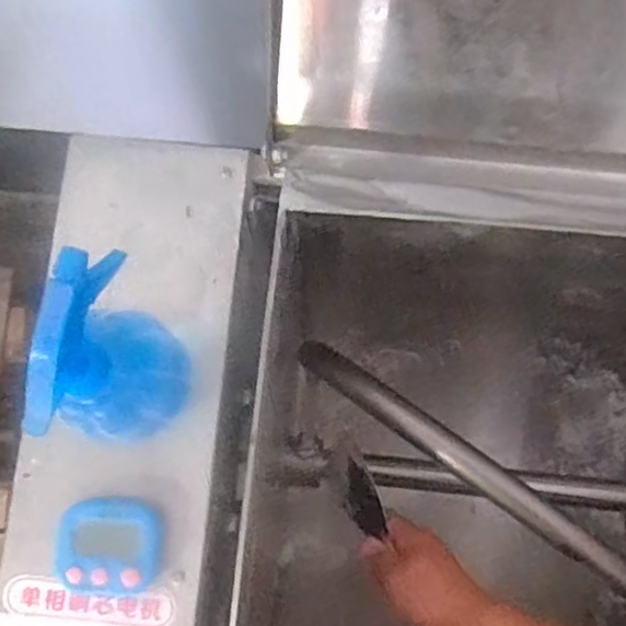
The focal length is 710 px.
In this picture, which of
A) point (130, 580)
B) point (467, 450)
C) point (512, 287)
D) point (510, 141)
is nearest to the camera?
point (130, 580)

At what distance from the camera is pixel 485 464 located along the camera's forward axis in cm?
59.8

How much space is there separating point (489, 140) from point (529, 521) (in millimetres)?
310

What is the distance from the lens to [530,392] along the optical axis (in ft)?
3.064

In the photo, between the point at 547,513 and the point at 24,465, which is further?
the point at 547,513

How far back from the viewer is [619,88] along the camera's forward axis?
1.686ft

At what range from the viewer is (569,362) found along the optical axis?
2.946 ft

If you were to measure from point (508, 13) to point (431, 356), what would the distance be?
49.5 cm

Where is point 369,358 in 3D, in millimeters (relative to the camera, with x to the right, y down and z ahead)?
(71, 57, 899)

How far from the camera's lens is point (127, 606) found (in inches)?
19.59

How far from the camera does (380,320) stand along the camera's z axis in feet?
2.898

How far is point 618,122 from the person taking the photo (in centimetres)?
52.8

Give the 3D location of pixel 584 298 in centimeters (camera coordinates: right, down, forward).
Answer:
(31.9, -1.7, 83.9)

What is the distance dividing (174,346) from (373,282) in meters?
0.422

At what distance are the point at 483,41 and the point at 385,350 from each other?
471 millimetres

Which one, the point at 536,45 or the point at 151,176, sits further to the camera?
the point at 151,176

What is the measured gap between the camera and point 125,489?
0.518 m

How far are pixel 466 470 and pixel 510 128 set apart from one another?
278 millimetres

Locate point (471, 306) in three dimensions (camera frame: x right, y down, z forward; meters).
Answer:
(0.193, -0.007, 0.875)

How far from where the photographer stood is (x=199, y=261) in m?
0.539

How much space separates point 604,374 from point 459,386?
0.588ft

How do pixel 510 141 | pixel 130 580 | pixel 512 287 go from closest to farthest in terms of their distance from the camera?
1. pixel 130 580
2. pixel 510 141
3. pixel 512 287

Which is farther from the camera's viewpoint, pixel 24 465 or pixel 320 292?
pixel 320 292
